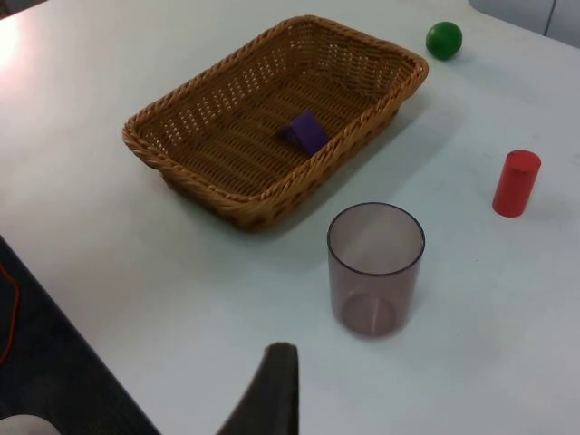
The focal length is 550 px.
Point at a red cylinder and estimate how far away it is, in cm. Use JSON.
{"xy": [517, 183], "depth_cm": 48.9}
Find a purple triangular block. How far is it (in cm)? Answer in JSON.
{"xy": [304, 133], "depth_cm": 57.5}
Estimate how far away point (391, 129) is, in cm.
61.9
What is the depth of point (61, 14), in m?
0.836
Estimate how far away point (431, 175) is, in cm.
56.5
